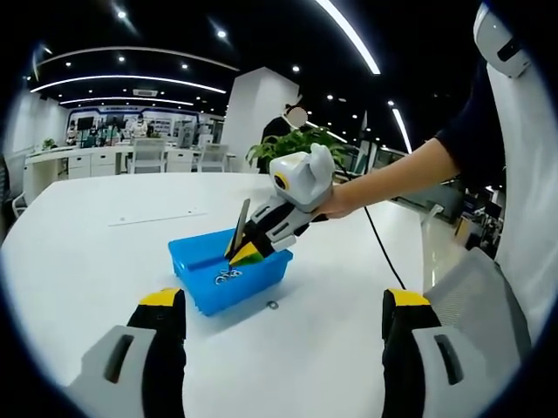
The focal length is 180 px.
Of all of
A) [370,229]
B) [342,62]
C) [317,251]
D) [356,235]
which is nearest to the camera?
[317,251]

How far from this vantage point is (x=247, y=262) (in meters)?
0.25

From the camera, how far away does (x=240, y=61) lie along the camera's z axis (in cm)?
289.1

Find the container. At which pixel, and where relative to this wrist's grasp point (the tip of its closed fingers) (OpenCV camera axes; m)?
(248,282), offset (-0.049, 0.040, 0.115)

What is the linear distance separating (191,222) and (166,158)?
2.31 meters

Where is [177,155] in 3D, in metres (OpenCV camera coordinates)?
(-1.492, -0.766, 2.220)

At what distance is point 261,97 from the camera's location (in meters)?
3.09

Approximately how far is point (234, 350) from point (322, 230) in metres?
0.45

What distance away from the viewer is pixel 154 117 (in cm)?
402.9

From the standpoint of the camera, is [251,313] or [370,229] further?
[370,229]

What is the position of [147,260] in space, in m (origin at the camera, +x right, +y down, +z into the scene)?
(-0.237, 0.090, 0.250)

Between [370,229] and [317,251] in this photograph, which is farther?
[370,229]

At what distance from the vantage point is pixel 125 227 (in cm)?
30.8

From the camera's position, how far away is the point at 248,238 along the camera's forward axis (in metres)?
0.26

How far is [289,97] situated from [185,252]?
4137 mm

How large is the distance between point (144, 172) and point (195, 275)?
7.755ft

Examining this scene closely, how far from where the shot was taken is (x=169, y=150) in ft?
7.13

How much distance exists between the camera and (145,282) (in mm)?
204
